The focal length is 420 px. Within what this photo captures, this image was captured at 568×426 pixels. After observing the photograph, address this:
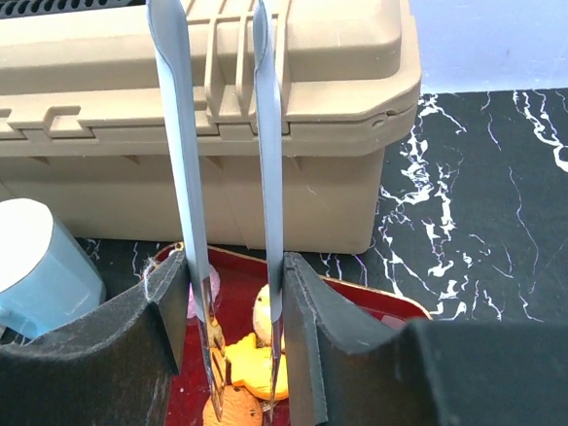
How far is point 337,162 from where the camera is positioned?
0.872ft

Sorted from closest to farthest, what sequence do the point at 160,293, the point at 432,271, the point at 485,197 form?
the point at 160,293 < the point at 432,271 < the point at 485,197

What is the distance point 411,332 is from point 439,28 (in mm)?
482

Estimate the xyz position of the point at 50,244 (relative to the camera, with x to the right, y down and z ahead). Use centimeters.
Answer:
(-16.0, 2.2, 27.7)

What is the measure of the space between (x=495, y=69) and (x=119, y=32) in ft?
1.324

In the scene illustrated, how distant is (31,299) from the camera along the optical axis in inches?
10.86

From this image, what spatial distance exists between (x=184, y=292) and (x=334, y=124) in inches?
4.82

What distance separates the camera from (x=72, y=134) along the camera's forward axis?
9.59 inches

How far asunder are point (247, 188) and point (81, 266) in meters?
0.144

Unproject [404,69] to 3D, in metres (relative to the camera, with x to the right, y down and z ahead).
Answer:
(0.060, -0.072, 0.214)

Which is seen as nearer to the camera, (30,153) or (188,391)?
(30,153)

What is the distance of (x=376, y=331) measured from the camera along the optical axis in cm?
7.8

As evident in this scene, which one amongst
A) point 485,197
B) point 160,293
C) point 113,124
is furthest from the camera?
point 485,197

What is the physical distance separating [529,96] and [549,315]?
252mm

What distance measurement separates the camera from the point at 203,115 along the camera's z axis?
0.227 meters

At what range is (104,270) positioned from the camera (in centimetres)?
39.2

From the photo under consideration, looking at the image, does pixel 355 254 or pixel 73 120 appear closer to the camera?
pixel 73 120

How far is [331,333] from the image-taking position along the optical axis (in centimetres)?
7.6

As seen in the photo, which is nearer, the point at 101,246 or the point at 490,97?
the point at 101,246

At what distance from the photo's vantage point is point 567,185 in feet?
1.275

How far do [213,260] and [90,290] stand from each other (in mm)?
104

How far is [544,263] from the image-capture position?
1.137ft

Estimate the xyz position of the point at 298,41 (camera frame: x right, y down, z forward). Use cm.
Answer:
(0.6, -8.3, 20.3)
